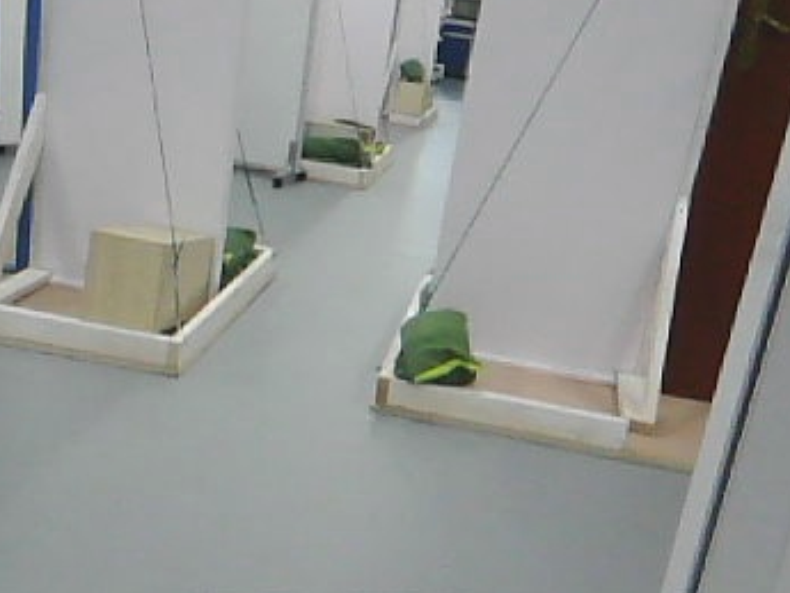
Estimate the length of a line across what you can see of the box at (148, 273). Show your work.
Actual size ≈ 25.9 cm
Opposite edges: (142, 328), (154, 228)
Size in pixels = √((154 - 142)² + (328 - 228)²) = 101 px
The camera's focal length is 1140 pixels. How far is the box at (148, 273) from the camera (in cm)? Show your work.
Distance from the camera = focal length · actual size / size in pixels = 1140 · 25.9 / 101 = 292.3 cm
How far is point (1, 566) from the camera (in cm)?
191.7
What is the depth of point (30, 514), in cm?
210.0
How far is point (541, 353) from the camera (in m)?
3.255
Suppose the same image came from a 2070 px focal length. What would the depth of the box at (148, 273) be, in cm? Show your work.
Distance from the camera = focal length · actual size / size in pixels = 2070 · 25.9 / 101 = 530.8 cm
